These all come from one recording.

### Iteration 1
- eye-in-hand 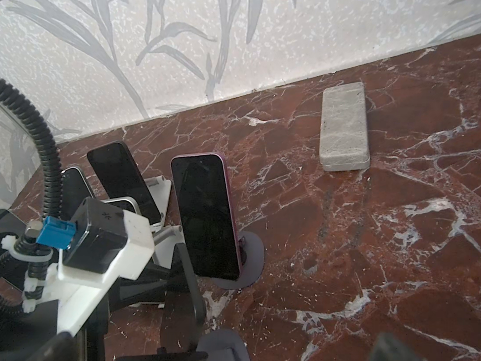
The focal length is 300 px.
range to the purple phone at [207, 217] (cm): 35
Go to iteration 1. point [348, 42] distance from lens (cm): 62
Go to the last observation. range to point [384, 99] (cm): 52

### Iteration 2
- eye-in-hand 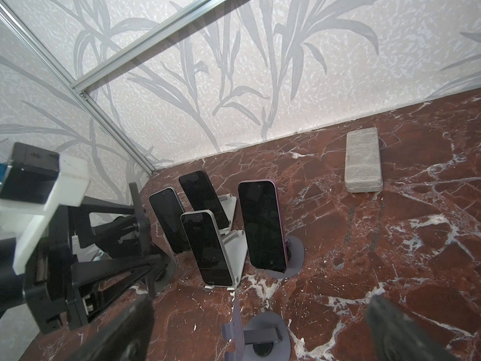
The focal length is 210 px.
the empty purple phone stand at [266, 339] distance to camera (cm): 31
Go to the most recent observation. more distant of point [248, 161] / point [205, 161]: point [205, 161]
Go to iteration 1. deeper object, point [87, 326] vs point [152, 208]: point [152, 208]
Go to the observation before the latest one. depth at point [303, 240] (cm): 41
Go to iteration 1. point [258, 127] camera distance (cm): 59
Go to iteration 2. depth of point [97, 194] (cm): 87
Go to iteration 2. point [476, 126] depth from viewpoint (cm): 39
